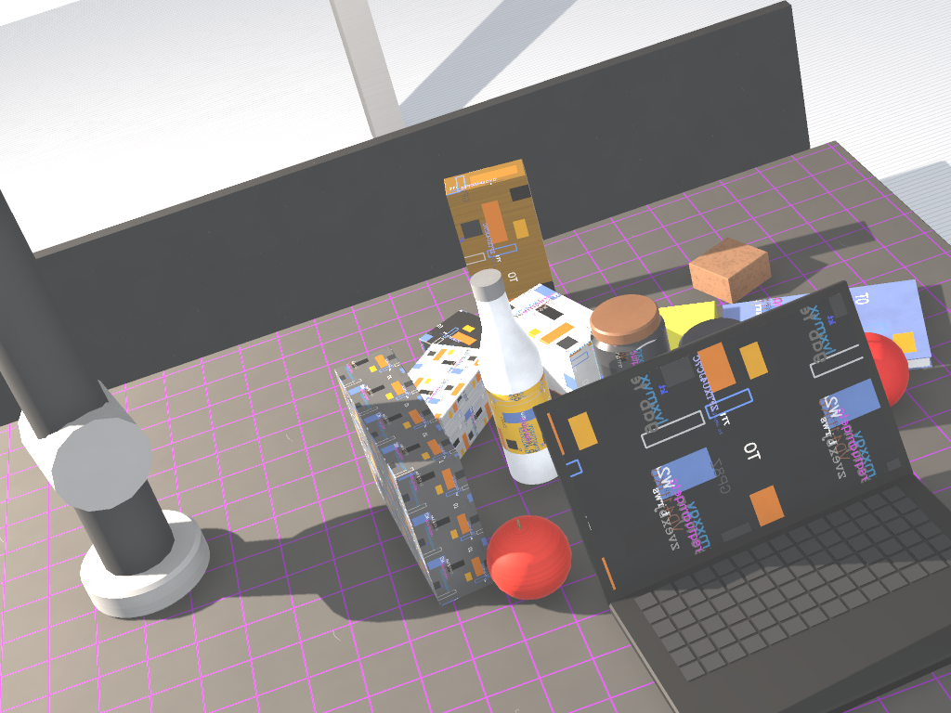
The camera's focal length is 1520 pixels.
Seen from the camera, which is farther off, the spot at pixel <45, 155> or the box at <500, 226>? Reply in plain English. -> The spot at pixel <45, 155> is the farther one.
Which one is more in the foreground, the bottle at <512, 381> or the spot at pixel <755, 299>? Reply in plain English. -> Should be the bottle at <512, 381>.
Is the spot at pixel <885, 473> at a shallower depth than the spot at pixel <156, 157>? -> Yes.
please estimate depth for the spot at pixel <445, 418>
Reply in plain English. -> Somewhere near 1.55m.
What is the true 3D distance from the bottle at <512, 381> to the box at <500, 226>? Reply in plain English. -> Somewhere around 0.29m.
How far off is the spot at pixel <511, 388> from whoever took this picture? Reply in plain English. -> Its depth is about 1.46m.
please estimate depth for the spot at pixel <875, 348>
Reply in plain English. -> Close to 1.45m.
